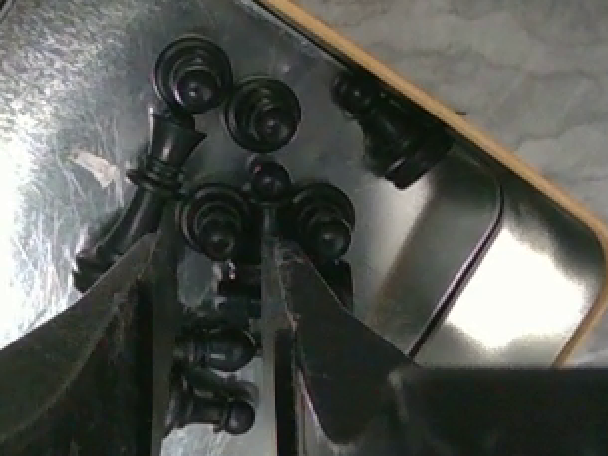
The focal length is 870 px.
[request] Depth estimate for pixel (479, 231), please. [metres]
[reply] 0.196
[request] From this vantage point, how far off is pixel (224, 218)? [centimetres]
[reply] 17.5
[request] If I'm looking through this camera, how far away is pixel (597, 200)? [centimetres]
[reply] 20.3
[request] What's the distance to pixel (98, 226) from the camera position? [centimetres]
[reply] 18.1
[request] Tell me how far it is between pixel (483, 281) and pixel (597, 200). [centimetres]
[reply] 3.3
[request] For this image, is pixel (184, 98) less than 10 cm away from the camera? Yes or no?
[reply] No.
